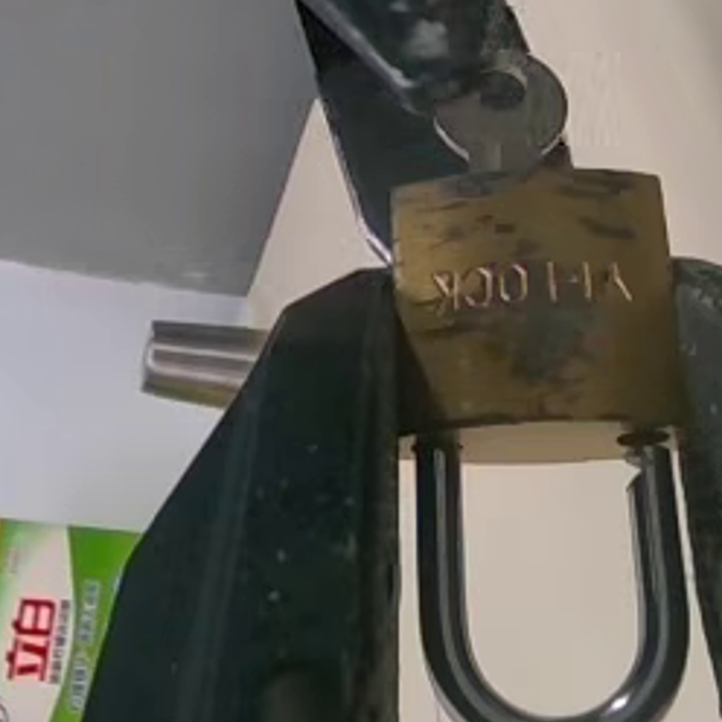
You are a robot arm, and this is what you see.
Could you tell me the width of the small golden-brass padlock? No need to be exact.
2cm
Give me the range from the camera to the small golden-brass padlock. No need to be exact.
9cm
